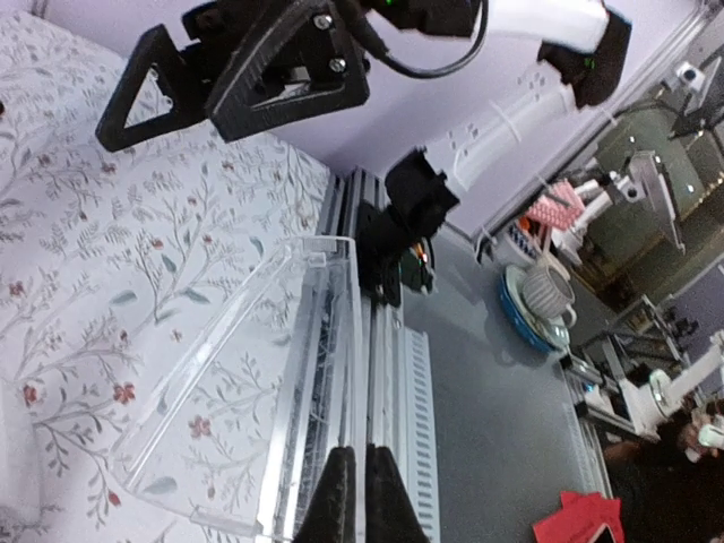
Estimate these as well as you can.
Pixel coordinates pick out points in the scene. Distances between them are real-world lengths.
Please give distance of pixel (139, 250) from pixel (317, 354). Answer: I'd say 20 cm.
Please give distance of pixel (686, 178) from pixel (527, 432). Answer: I'd say 454 cm.
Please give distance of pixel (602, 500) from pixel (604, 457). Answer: I'd say 13 cm.
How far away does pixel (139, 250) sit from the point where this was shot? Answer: 32 cm, roughly.
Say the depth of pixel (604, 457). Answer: 56 cm from the camera.
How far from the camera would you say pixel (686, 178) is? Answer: The camera is 318 cm from pixel (686, 178).
